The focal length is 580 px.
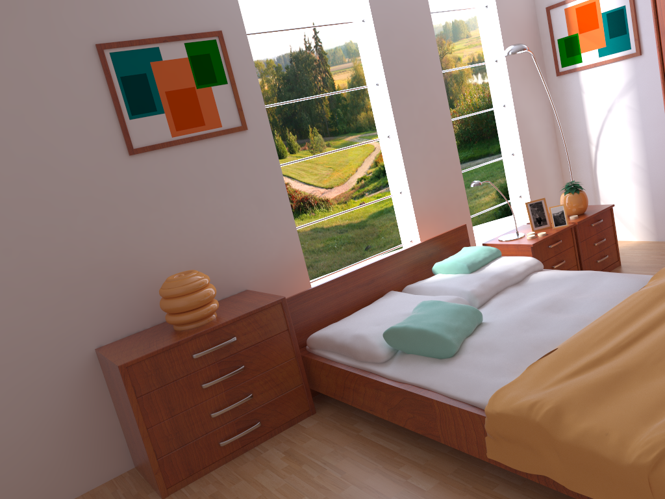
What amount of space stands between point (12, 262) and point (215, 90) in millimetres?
1270

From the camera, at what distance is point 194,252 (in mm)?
2929

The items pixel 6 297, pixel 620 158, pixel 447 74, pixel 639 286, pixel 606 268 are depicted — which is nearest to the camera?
pixel 6 297

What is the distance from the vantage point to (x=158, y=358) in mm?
2426

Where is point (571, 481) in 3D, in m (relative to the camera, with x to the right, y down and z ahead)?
(0.71, 0.69, 1.71)

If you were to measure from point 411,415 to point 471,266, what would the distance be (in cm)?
116

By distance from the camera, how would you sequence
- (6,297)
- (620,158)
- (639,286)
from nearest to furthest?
(6,297) → (639,286) → (620,158)

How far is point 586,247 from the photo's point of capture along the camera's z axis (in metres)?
3.69

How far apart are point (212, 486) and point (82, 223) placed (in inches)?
51.3

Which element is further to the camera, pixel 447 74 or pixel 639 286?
pixel 447 74

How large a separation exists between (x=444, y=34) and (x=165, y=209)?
4295 millimetres

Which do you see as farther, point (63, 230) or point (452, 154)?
point (452, 154)

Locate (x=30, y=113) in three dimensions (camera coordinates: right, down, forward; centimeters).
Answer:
(-131, -59, 249)

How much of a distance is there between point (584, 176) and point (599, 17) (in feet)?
3.82

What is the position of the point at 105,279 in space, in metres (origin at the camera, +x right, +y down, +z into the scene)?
(-1.06, 0.14, 2.69)

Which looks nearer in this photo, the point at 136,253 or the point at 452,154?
the point at 136,253

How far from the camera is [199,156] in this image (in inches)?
115

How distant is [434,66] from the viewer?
384 cm

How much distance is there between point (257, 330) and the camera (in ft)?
8.82

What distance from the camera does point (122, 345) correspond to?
8.55ft

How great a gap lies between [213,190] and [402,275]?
120 centimetres

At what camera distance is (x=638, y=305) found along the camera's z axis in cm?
236

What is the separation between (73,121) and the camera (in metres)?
2.59
